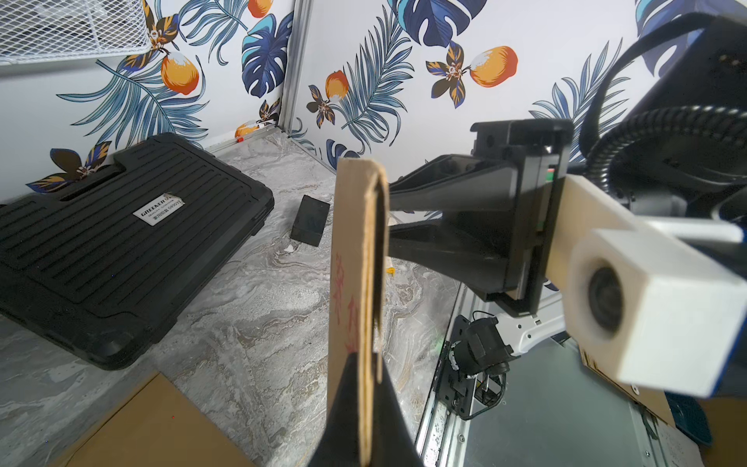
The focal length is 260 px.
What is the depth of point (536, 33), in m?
0.490
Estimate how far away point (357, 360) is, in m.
0.075
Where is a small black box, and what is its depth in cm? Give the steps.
Pixel: (311, 220)
Opposite edges: (303, 242), (318, 199)
Apparent span = √((318 - 303)² + (242 - 199)²) = 46 px
Physical span ≈ 11.2 cm
Depth = focal length × physical span / apparent span = 260 × 11.2 / 46 = 63.3 cm
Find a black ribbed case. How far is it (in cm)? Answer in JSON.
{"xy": [121, 243], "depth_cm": 39.6}
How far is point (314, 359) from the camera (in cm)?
47.0
